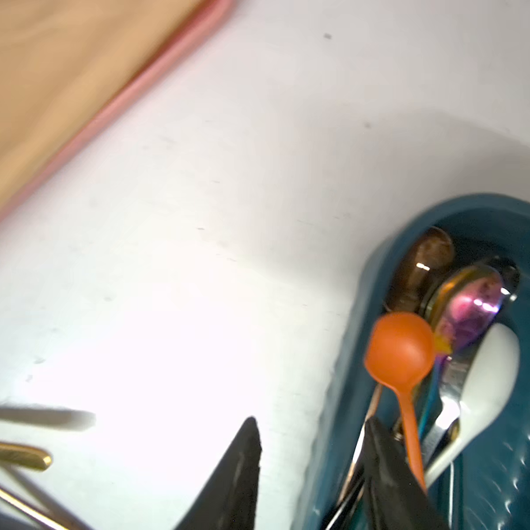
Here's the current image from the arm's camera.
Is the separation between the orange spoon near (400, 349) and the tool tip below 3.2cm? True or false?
false

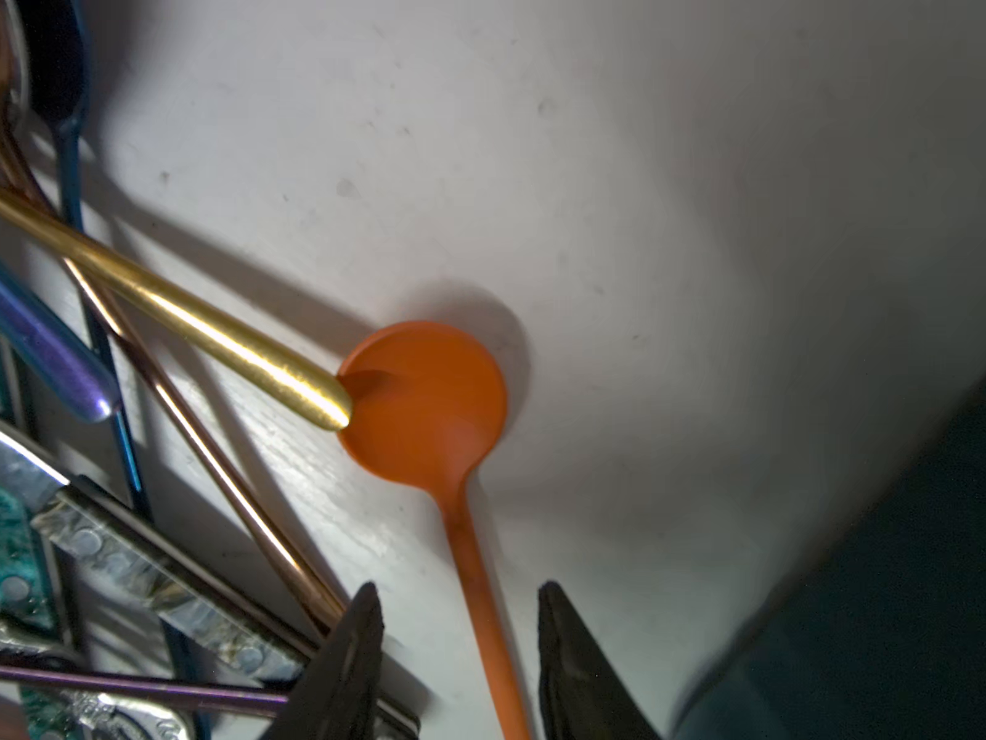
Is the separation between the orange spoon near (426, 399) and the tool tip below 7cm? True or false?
true

